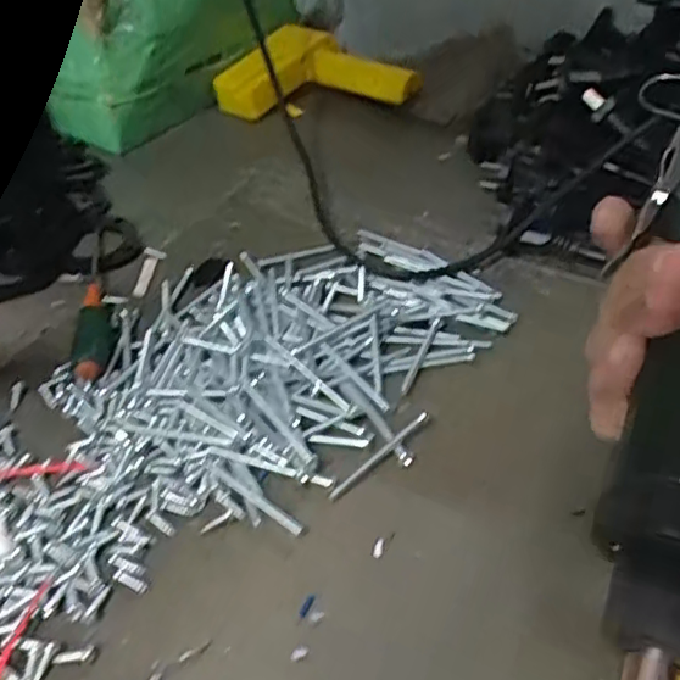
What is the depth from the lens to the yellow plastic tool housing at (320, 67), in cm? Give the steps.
Edge pixels: (215, 95), (418, 73)
Actual size across the line of sight ≈ 16.6 cm
Apparent size = √((418 - 215)² + (95 - 73)²) = 204 px
Focal length ≈ 720 px
Depth = focal length · actual size / apparent size = 720 · 16.6 / 204 = 58.6 cm
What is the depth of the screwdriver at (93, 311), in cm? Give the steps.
Edge pixels: (103, 231), (76, 377)
Actual size across the line of sight ≈ 8.2 cm
Apparent size = √((103 - 76)² + (377 - 231)²) = 148 px
Depth = focal length · actual size / apparent size = 720 · 8.2 / 148 = 39.9 cm
